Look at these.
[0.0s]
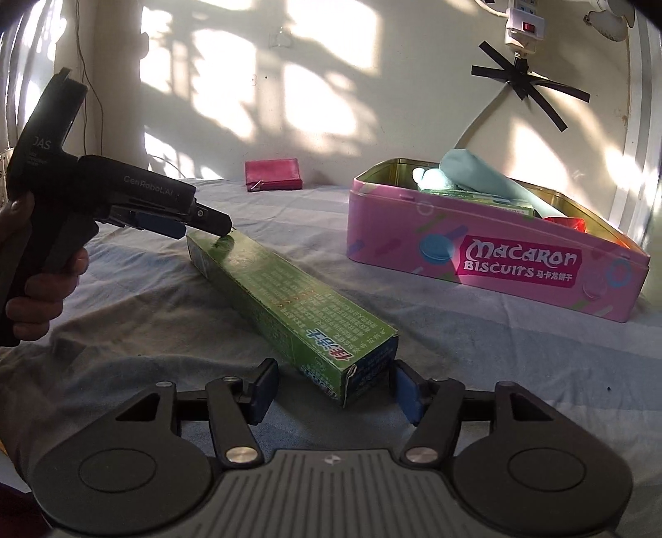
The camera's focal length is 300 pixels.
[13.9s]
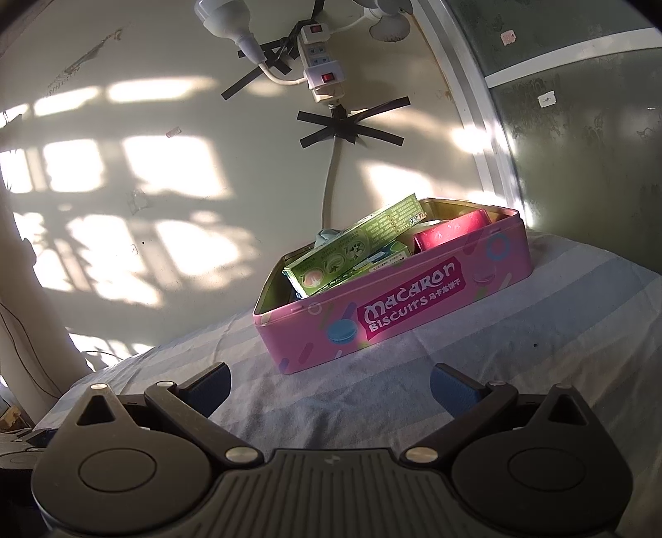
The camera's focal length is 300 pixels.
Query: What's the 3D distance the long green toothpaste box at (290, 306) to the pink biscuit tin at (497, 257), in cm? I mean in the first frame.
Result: 16.4
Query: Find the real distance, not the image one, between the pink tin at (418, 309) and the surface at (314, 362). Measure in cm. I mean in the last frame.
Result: 11.0
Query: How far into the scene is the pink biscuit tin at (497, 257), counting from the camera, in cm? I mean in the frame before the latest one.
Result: 20.9
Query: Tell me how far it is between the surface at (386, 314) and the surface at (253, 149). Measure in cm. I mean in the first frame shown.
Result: 49.2
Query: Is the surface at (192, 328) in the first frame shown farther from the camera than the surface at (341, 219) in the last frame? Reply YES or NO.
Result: NO.
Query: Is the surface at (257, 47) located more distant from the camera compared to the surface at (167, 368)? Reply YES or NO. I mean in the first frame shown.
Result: YES.
